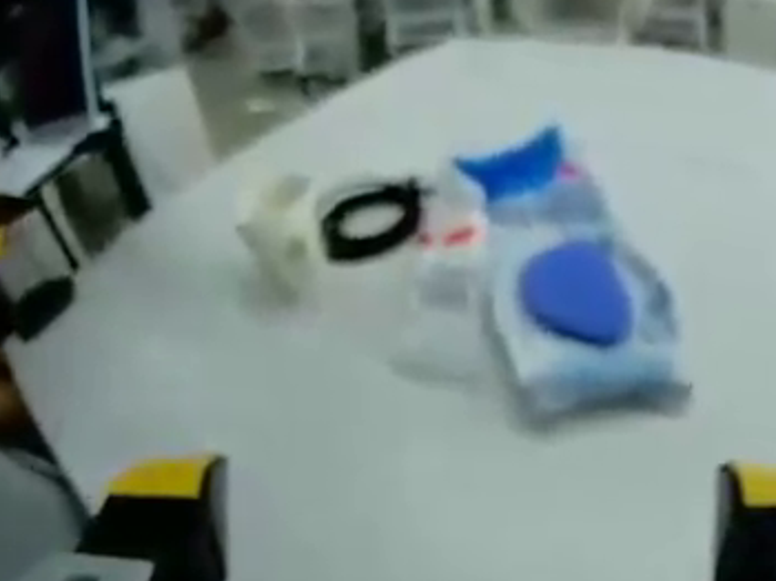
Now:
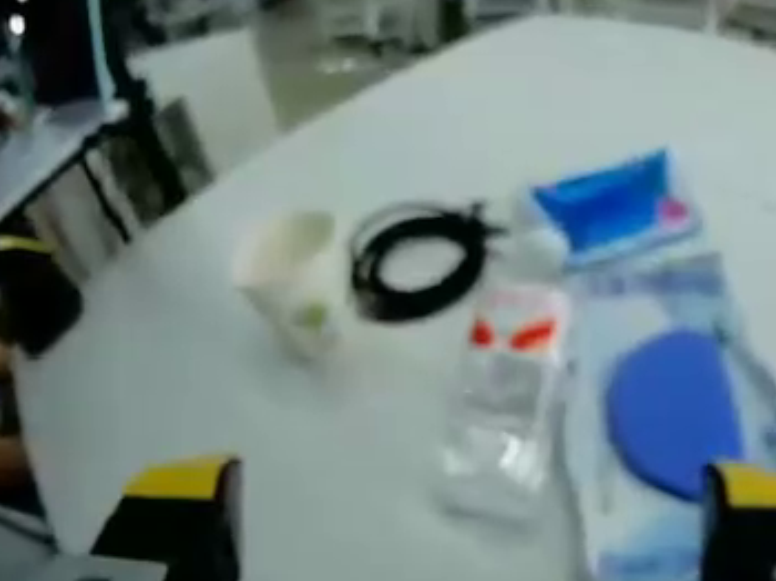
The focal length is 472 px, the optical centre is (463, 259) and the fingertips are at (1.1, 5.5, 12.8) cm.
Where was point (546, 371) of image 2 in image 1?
[474, 284]
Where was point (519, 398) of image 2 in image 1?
[454, 304]
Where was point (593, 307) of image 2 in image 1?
[506, 236]
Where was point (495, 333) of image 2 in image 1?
[432, 262]
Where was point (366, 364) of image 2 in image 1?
[331, 293]
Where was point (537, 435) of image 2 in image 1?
[470, 327]
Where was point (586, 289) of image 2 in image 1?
[501, 225]
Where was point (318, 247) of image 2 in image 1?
[297, 200]
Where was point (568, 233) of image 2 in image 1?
[485, 190]
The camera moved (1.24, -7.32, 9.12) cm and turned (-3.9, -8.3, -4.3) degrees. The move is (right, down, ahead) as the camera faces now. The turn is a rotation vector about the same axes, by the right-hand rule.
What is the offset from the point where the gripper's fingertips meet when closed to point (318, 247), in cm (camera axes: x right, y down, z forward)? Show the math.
Match in image 1: (297, 200)
Lens distortion: small
With the camera's turn undone = (297, 200) rotated by (3.9, 8.3, 4.3) degrees = (375, 160)
Parallax in y = 160 − 247 = -87 px
Pixels from centre = 160 − 259 = -99 px
Depth = (focal length × move down − pixels from centre × move ahead) / parallax = (472 × (-7.32) − (-99) × 9.12) / (-87) = (-3455.04 − (-902.88)) / (-87) = -2552.16 / (-87) = 29.3 cm
Right of the camera ≈ -9.3 cm
Down from the camera ≈ -0.8 cm
Offset = (right, down, depth) − fingertips = (-9.3, -0.8, 29.3) − (1.1, 5.5, 12.8) = (-10.4, -6.3, 16.5) cm
Between the fingers? no
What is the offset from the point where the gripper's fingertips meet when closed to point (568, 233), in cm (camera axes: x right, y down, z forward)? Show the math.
Match in image 1: (485, 190)
Lens distortion: small
With the camera's turn undone = (485, 190) rotated by (3.9, 8.3, 4.3) degrees = (562, 160)
Parallax in y = 160 − 233 = -73 px
Pixels from centre = 160 − 259 = -99 px
Depth = (focal length × move down − pixels from centre × move ahead) / parallax = (472 × (-7.32) − (-99) × 9.12) / (-73) = (-3455.04 − (-902.88)) / (-73) = -2552.16 / (-73) = 35.0 cm
Right of the camera ≈ 8.0 cm
Down from the camera ≈ -2.0 cm
Offset = (right, down, depth) − fingertips = (8.0, -2.0, 35.0) − (1.1, 5.5, 12.8) = (6.9, -7.5, 22.2) cm
Between the fingers? no
